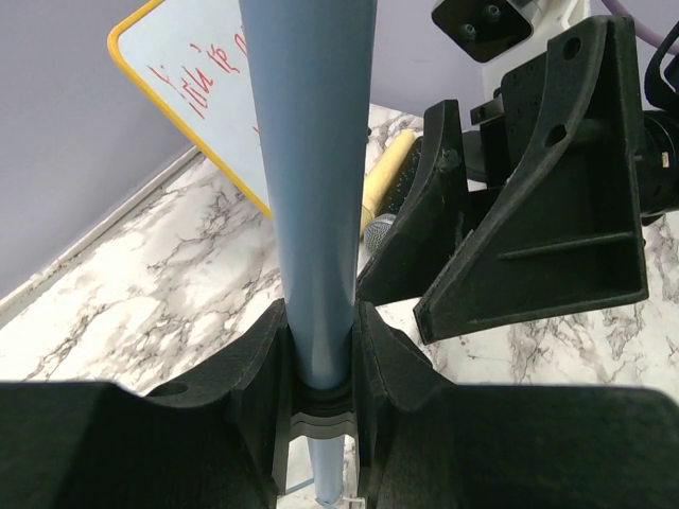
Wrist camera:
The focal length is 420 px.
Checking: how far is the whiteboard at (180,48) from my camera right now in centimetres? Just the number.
39.3
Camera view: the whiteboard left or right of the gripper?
left
